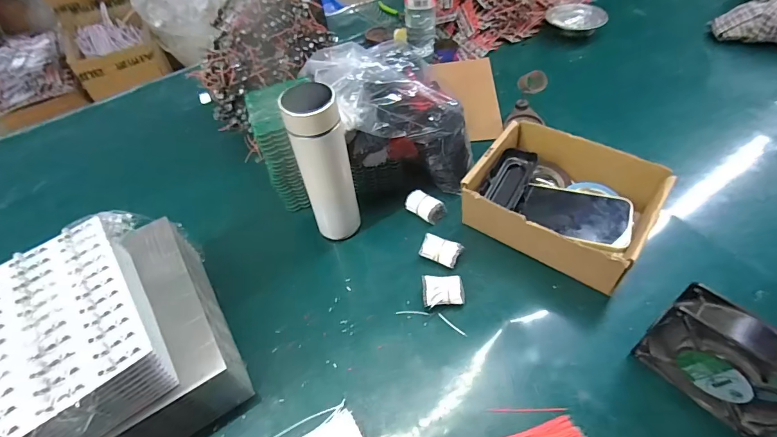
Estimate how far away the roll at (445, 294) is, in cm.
50.4
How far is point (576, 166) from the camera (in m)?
0.500
